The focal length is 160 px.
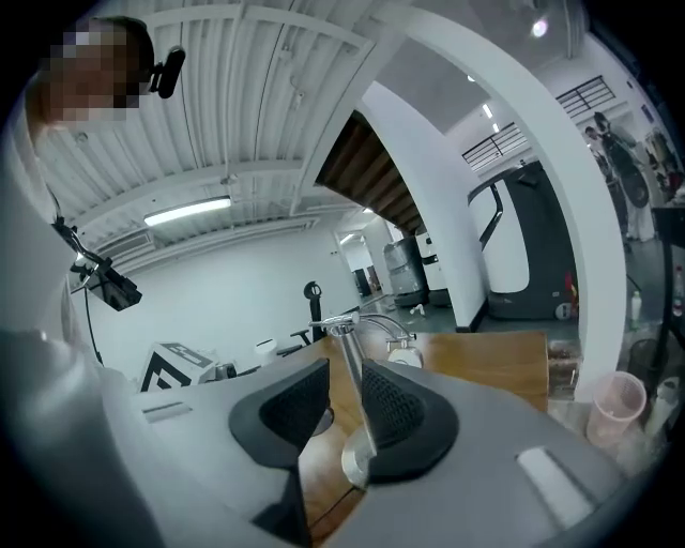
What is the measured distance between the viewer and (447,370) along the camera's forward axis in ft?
1.01

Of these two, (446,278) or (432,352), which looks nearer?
(432,352)

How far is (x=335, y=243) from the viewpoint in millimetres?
3607

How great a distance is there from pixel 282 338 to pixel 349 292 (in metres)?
1.66

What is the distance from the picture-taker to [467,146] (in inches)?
131.82

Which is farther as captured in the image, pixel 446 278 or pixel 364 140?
pixel 364 140

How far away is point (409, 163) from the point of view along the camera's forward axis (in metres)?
1.06

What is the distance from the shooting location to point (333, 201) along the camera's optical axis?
10.024 ft

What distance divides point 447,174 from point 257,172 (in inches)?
86.12

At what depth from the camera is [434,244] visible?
1058 millimetres

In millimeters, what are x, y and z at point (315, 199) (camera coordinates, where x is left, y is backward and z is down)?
(523, -2795, -1416)

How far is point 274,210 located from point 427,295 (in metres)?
2.99

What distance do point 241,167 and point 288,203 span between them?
1.20 meters

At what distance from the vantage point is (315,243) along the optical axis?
11.039ft

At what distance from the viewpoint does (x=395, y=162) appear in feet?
3.57

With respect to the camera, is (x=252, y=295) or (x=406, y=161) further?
(x=252, y=295)

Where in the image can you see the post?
(353, 376)

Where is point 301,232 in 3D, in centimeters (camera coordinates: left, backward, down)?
(88.6, -326.7, -91.5)
